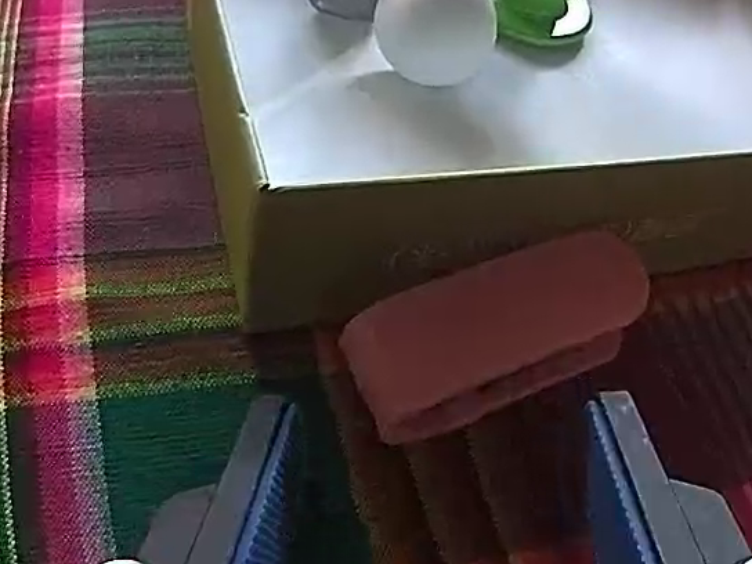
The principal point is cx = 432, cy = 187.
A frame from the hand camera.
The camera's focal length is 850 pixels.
Tell me the coordinates of the glossy white ball in the camera's frame of reference, where the axes are x right, y down, z forward, in m.
(0.000, -0.036, 0.170)
